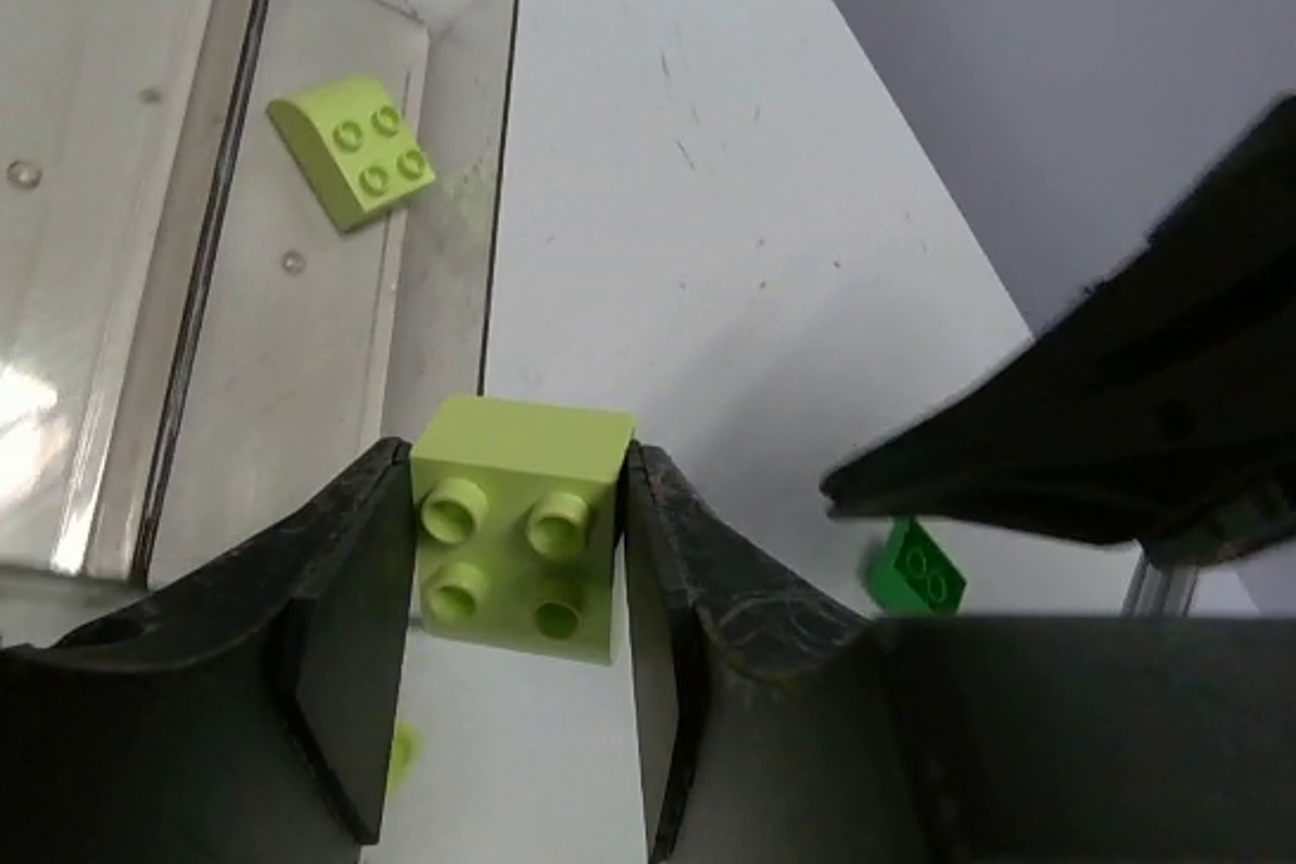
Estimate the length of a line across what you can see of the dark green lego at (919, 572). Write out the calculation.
Actual span: about 3.8 cm
Edge pixels: (884, 608), (941, 551)
Span in the image = sqrt((941 - 884)^2 + (608 - 551)^2) = 81 px
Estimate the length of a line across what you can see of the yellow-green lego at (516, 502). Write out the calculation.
Actual span: about 3.7 cm
Edge pixels: (503, 646), (526, 403)
Span in the image = sqrt((526 - 503)^2 + (646 - 403)^2) = 244 px
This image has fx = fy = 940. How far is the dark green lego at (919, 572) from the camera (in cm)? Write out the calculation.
Distance = focal length * actual span / span in the image = 940 * 3.8 / 81 = 44.1 cm
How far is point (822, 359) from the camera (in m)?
0.445
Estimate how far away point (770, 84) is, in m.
0.481
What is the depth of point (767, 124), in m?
0.471
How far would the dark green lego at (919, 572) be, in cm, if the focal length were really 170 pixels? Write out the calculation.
Distance = focal length * actual span / span in the image = 170 * 3.8 / 81 = 8.0 cm
